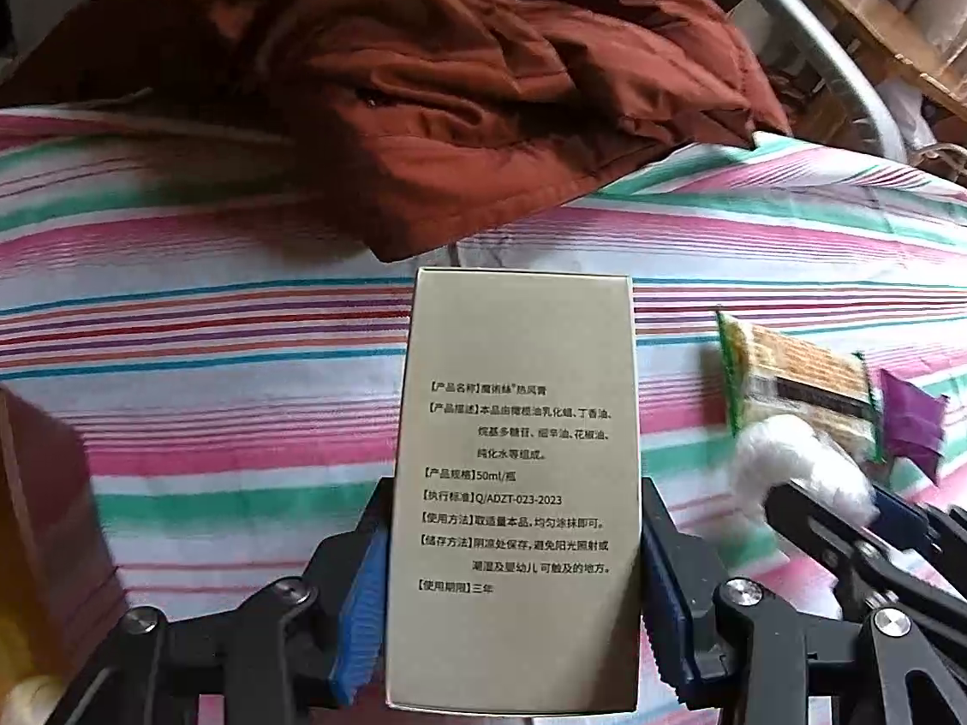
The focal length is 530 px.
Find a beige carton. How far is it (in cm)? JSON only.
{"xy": [516, 490], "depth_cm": 10.3}
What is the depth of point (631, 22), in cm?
39.5
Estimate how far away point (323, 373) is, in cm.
17.9
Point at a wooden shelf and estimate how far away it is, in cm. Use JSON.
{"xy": [885, 19], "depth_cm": 68.2}
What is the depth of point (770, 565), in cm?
19.7
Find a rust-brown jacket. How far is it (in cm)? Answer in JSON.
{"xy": [431, 79], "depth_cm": 18.5}
